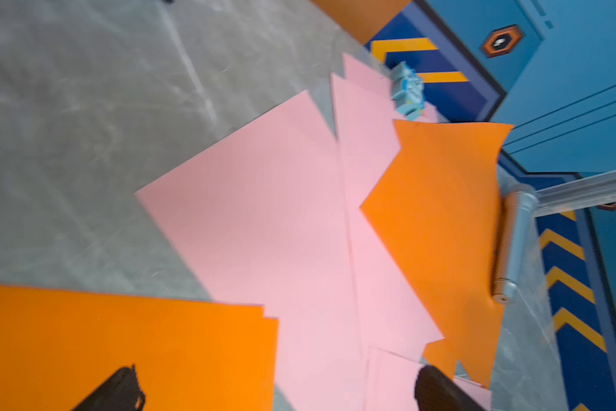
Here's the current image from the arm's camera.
My fingers reach the small blue toy once I move 18 centimeters right, 6 centimeters up and 38 centimeters forward.
I need to move sideways to line up with the bright orange paper @ (431, 206), and the move is 21 centimeters right.
The forward offset of the bright orange paper @ (431, 206) from the gripper's fingertips along the gripper's pointing direction is 30 centimeters.
